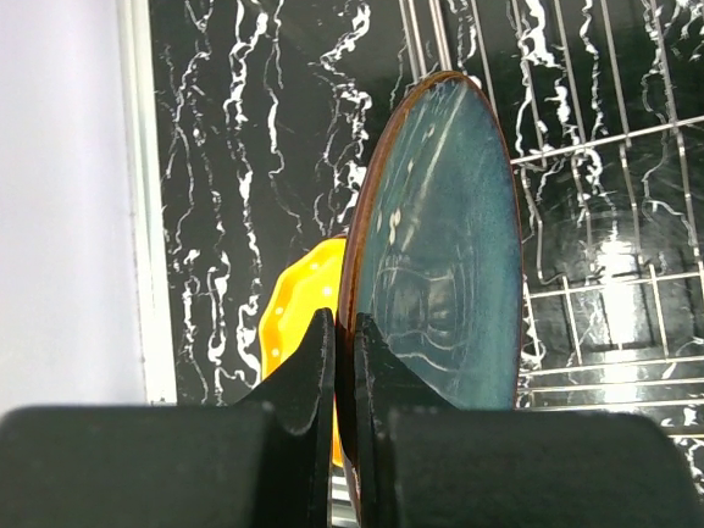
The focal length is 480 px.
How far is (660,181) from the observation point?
0.36 metres

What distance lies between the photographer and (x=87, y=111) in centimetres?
54.9

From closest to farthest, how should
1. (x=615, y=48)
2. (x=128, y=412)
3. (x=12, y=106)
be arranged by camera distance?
(x=128, y=412) < (x=615, y=48) < (x=12, y=106)

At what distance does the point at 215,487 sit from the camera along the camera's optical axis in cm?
3.8

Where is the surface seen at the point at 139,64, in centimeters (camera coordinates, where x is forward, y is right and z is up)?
(53.9, -24.2, 22.9)

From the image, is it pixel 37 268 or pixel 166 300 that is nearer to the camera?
pixel 37 268

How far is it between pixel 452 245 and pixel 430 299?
0.03 meters

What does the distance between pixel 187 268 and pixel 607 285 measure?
0.41 m

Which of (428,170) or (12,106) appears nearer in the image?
(428,170)

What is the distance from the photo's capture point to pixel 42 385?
1.626 ft

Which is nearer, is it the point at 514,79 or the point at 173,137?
the point at 514,79

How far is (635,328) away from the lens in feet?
1.23

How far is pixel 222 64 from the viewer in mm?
491

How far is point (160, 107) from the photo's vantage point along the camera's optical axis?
20.57 inches

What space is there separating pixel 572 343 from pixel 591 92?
0.20m

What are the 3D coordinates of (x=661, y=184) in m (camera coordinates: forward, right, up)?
(0.361, 0.240, 0.061)

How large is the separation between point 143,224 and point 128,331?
0.14m

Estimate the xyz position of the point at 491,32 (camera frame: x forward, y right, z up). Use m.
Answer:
(0.397, 0.118, 0.196)

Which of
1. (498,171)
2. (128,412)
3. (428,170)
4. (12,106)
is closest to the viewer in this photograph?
(128,412)

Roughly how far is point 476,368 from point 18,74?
1.715 ft

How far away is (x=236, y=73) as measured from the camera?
0.49 m

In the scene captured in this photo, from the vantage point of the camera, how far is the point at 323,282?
1.399ft

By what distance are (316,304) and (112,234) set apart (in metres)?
0.31
